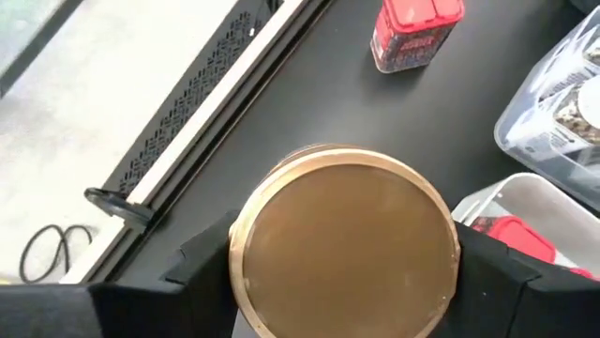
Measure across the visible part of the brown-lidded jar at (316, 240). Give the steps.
Physical size ≈ 5.8 cm
Edge pixels: (230, 240), (457, 240)
Size in pixels = 457 − 230 = 227 px
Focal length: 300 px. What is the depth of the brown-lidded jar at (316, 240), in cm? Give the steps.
Distance = focal length × physical size ÷ size in pixels = 300 × 5.8 ÷ 227 = 7.7 cm
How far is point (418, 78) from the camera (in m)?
0.345
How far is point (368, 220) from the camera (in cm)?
7.8
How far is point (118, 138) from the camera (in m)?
1.275
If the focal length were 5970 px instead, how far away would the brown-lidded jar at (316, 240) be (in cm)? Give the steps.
Distance = focal length × physical size ÷ size in pixels = 5970 × 5.8 ÷ 227 = 152.5 cm
